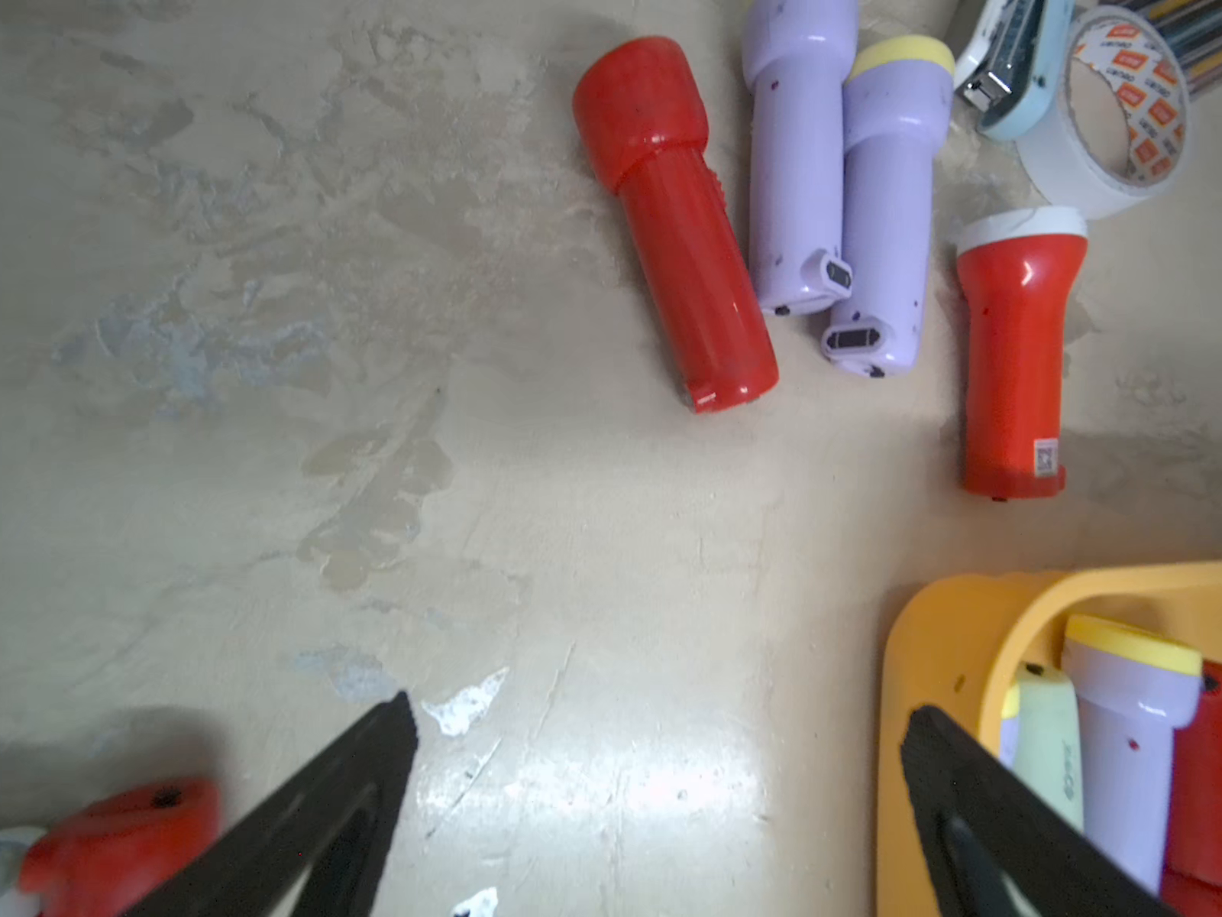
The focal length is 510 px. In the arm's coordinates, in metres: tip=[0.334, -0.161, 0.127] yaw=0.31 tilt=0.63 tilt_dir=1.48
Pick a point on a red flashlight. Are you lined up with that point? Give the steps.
Red flashlight: pixel (674, 231)
Going straight down, the gripper lands at: (591, 613)
Error right in the picture ~ 0.024 m
Error up in the picture ~ 0.132 m
Picture right, in the arm's axes = (cos(yaw), sin(yaw)) = (cos(0.31), sin(0.31)) = (0.952, 0.305)
Picture up, in the arm's axes = (-sin(yaw), cos(yaw)) = (-0.305, 0.952)
Move = error right * picture right + error up * picture up = 0.024 * (0.952, 0.305) + 0.132 * (-0.305, 0.952) = (-0.017, 0.133) m
New position = tip + move = (0.334, -0.161) + (-0.017, 0.133) = (0.317, -0.028) m
Distance to move = sqrt((-0.017)**2 + 0.133**2) = 0.134 m
Lined up (within 0.02 m)? 0.134 >= 0.02, so no
